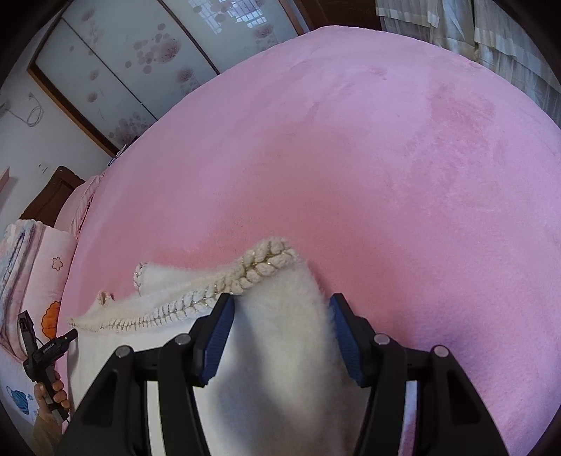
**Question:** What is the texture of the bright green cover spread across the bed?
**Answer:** The cover is pink, not green.

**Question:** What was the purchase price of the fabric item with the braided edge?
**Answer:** The price of that item cannot be determined from the photo.

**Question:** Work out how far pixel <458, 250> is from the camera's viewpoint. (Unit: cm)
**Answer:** 10.2

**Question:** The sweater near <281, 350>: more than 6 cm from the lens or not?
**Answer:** yes

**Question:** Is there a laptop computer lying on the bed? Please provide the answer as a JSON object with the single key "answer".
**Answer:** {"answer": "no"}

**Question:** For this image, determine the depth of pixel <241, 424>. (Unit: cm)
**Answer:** 10.2

